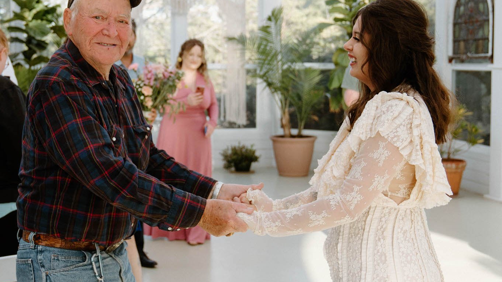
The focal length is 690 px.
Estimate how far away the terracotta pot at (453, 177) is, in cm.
740.6
